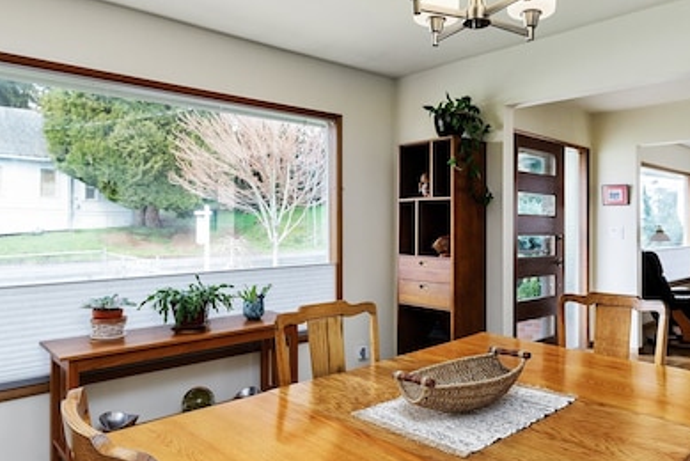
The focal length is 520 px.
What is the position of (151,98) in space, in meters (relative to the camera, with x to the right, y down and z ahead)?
(-1.14, -0.79, 3.23)

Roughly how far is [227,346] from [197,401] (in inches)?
13.5

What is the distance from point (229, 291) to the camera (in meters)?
3.48

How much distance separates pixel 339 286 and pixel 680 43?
8.66ft

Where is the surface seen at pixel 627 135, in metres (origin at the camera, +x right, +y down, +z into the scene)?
(2.87, -0.96, 5.03)

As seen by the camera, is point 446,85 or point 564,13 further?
point 446,85

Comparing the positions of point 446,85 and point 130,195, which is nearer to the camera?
point 130,195

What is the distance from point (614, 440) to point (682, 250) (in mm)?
6884

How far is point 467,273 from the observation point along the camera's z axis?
3570 millimetres

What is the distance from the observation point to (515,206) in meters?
4.12

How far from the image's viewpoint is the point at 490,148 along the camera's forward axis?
12.0 ft

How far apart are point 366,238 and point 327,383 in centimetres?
235

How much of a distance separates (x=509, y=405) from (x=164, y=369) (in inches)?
90.0

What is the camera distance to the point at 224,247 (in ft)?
11.5

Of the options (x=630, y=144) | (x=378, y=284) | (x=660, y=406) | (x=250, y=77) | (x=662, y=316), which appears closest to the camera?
(x=660, y=406)

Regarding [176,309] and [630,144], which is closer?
[176,309]

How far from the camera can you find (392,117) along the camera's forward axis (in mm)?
4257

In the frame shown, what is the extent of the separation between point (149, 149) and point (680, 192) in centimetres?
696

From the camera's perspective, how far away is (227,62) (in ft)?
11.2

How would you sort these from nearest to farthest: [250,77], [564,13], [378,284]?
[564,13], [250,77], [378,284]

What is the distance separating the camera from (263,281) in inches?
143

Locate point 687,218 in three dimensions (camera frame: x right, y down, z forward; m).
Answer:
(4.87, -0.16, 7.00)

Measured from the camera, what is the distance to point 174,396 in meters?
3.22
